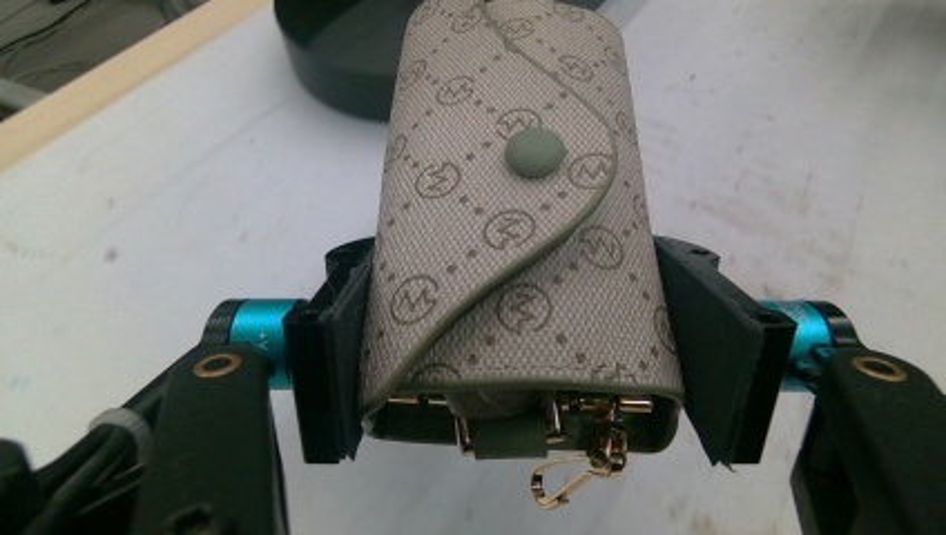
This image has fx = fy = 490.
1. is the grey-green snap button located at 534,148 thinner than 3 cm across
Yes
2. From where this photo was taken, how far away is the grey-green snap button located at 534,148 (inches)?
3.4
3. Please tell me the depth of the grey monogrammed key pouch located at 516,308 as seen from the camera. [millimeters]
80
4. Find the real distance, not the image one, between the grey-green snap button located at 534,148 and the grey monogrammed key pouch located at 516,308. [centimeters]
2.9
